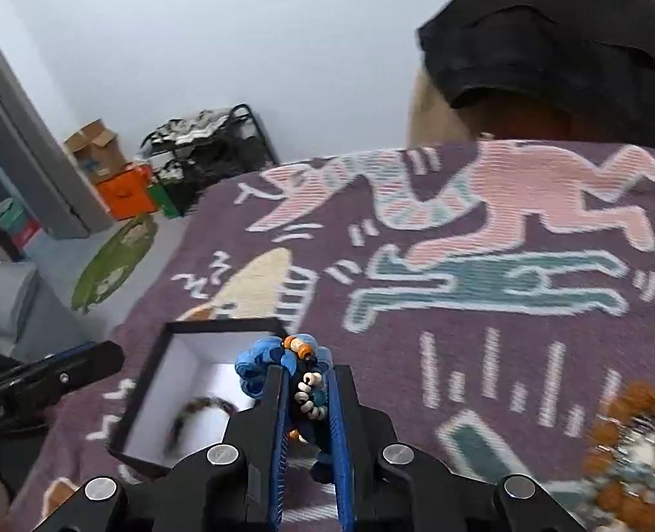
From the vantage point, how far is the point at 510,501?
63mm

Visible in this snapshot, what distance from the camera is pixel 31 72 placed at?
5.852ft

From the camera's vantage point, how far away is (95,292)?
1955 millimetres

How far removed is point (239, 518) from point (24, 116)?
9.290 ft

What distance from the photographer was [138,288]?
1.821m

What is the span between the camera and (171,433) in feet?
0.891

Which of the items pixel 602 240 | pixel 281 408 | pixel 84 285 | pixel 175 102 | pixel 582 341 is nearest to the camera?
pixel 281 408

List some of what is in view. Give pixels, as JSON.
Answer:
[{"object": "blue bracelet", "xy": [258, 365]}]

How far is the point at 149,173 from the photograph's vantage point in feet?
7.179

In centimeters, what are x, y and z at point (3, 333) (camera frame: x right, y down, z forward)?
(-122.3, 24.9, 112.6)

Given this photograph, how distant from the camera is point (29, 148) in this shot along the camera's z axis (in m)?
2.079

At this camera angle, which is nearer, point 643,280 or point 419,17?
point 643,280

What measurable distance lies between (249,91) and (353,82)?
49.9cm

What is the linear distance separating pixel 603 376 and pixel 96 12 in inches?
92.44

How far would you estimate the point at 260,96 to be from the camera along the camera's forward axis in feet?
5.708

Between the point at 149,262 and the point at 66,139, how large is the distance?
1152 mm

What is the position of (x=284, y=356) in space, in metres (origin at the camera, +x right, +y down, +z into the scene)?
(-0.014, 0.030, 0.128)

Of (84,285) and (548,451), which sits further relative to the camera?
(84,285)
